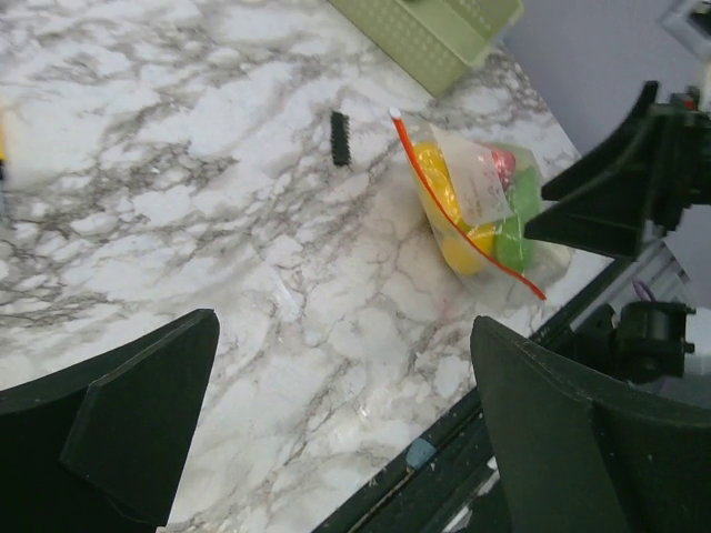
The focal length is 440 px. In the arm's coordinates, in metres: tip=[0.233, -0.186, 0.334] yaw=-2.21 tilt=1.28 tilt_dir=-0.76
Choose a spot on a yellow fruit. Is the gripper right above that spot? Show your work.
Yellow fruit: at (460, 255)
Going straight down, the gripper lands at: (228, 402)
Error right in the image ≈ 0.239 m
Error up in the image ≈ 0.169 m
Image right, in the arm's axes = (cos(yaw), sin(yaw)) = (cos(-2.21), sin(-2.21)) = (-0.597, -0.803)
Image up, in the arm's axes = (-sin(yaw), cos(yaw)) = (0.803, -0.597)
Move = error right × image right + error up × image up = 0.239 × (-0.597, -0.803) + 0.169 × (0.803, -0.597) = (-0.007, -0.293) m
Target = tip + move = (0.233, -0.186) + (-0.007, -0.293) = (0.226, -0.479) m
Length of the move = √((-0.007)² + (-0.293)²) = 0.293 m
Lined up (within 0.02 m)? 0.293 ≥ 0.02, so no
